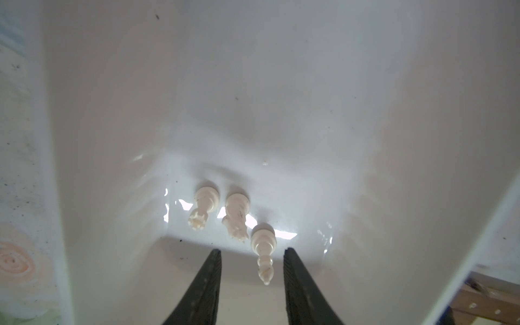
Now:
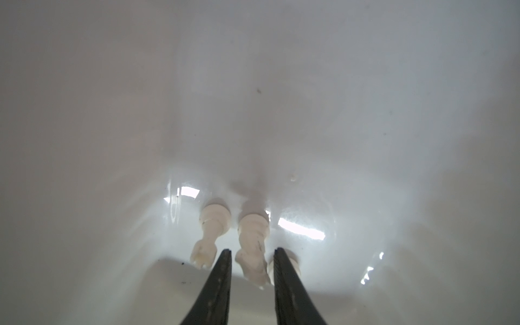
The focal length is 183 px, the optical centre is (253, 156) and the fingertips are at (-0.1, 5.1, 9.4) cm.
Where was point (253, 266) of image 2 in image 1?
[236, 226]
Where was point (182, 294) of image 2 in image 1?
[180, 267]
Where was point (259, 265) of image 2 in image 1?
[241, 226]
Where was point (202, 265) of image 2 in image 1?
[197, 225]
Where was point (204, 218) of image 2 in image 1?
[198, 197]
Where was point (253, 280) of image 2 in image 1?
[235, 234]
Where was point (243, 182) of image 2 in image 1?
[228, 167]
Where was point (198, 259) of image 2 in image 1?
[193, 222]
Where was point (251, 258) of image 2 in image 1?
[234, 221]
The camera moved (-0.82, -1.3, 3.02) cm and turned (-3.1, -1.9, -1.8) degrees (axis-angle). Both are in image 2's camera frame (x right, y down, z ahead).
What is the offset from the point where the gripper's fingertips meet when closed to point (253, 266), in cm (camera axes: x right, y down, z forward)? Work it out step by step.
Match in image 1: (236, 226)
Lens distortion: small
Corrected for the turn = (236, 226) rotated by (3.1, 1.9, 1.8) degrees = (240, 214)
Disparity in y = 214 - 266 = -52 px
Pixels from centre = 214 - 156 = 58 px
Depth = (focal length * move down - pixels from centre * move ahead) / disparity = (183 * (-1.3) - 58 * 3.02) / (-52) = (-237.9 - 175.16) / (-52) = -413.06 / (-52) = 7.9 cm
Right of the camera ≈ 0.0 cm
Down from the camera ≈ 4.5 cm
Offset = (right, down, depth) - fingertips = (0.0, 4.5, 7.9) - (-0.1, 5.1, 9.4) = (0.1, -0.6, -1.5) cm
Would closing now pinch that exact spot? maybe
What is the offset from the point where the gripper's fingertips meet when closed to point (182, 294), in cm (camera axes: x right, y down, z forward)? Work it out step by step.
Match in image 1: (180, 267)
Lens distortion: small
Corrected for the turn = (180, 267) rotated by (3.1, 1.9, 1.8) degrees = (186, 250)
Disparity in y = 250 - 294 = -44 px
Pixels from centre = 250 - 156 = 94 px
Depth = (focal length * move down - pixels from centre * move ahead) / disparity = (183 * (-1.3) - 94 * 3.02) / (-44) = (-237.9 - 283.88) / (-44) = -521.78 / (-44) = 11.9 cm
Right of the camera ≈ -4.7 cm
Down from the camera ≈ 8.4 cm
Offset = (right, down, depth) - fingertips = (-4.7, 8.4, 11.9) - (-0.1, 5.1, 9.4) = (-4.6, 3.3, 2.5) cm
Would closing now pinch that exact spot? no
